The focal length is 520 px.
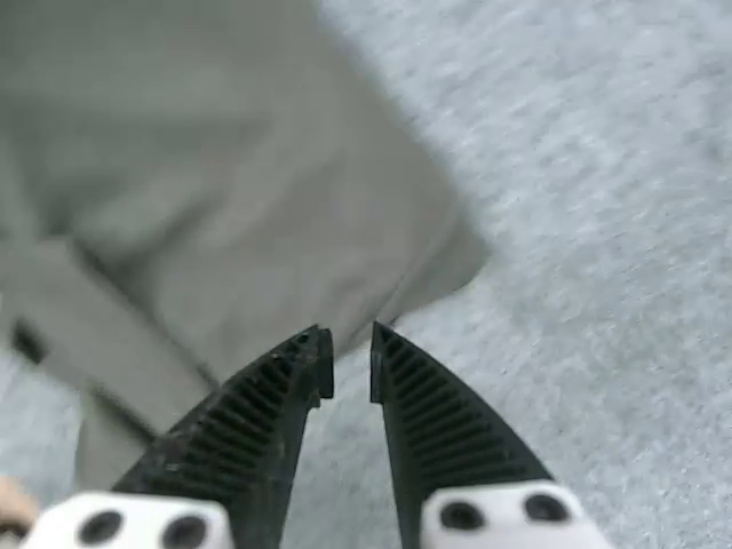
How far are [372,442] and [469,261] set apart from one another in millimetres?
104

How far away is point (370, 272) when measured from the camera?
0.225 metres

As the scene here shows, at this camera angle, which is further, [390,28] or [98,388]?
[98,388]

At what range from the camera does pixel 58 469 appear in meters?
0.249

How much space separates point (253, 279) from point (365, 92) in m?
0.089

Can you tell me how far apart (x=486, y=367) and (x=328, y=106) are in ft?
0.458

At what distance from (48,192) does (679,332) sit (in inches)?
11.15

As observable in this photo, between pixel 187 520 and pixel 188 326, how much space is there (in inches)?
6.40

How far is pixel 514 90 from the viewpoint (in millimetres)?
201

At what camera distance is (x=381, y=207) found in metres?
0.214

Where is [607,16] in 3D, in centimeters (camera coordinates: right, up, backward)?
(9.2, 9.3, -19.4)

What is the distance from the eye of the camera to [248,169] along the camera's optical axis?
20.4cm

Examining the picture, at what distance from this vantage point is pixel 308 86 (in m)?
0.195

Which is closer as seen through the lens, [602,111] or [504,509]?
[504,509]

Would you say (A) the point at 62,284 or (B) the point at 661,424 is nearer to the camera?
(A) the point at 62,284

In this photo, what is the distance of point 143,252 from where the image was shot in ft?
0.699

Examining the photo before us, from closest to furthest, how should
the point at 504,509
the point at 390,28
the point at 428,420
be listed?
1. the point at 504,509
2. the point at 428,420
3. the point at 390,28

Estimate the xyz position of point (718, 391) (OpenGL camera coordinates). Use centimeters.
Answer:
(18.3, -6.3, -26.5)

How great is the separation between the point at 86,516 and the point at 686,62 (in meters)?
0.239

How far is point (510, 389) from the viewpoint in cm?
25.3

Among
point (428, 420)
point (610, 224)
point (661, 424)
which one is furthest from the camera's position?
point (661, 424)

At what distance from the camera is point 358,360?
24.0 centimetres

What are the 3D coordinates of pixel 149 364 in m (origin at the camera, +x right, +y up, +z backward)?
(-0.094, -0.043, -0.232)
